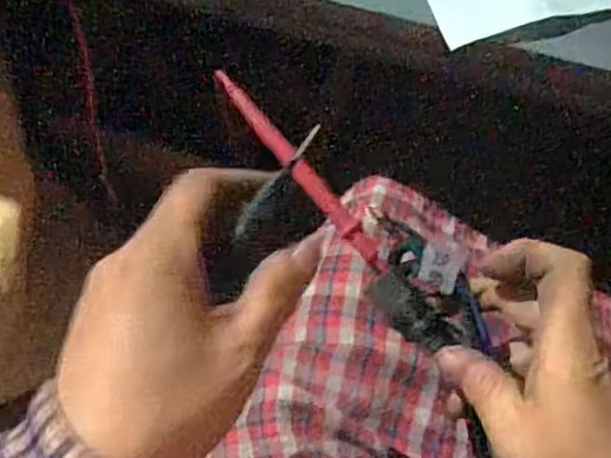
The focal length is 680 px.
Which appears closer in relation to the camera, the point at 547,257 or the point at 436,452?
the point at 547,257

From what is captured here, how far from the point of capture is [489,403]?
1.034 ft

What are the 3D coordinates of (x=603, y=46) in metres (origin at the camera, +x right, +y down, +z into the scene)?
(0.175, -0.107, 0.399)

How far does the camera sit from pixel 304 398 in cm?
39.0

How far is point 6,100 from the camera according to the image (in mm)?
649

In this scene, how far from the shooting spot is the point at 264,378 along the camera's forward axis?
40.7cm

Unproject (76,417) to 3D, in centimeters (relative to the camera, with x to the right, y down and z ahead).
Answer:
(-7.7, 6.3, 22.8)

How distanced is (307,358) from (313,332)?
1.7cm

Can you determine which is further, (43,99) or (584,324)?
(43,99)

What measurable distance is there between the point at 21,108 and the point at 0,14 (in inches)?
3.40

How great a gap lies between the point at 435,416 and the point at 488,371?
9.8cm

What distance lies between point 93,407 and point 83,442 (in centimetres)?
1.3

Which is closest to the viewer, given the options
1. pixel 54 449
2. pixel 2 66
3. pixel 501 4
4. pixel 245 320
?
pixel 54 449

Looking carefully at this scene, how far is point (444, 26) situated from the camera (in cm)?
39.1

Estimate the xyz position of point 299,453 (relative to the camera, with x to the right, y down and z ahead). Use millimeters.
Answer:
(-3, 126, 381)

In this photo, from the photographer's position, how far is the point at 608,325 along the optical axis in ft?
1.659

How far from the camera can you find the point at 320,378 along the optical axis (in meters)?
0.400

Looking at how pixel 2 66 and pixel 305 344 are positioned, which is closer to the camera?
pixel 305 344

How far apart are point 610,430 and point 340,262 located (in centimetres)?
19.4

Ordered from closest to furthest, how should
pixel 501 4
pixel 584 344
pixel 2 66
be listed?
1. pixel 584 344
2. pixel 501 4
3. pixel 2 66

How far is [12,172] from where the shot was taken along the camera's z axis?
0.661m

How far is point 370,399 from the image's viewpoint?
0.401 m

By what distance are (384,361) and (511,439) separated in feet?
0.388
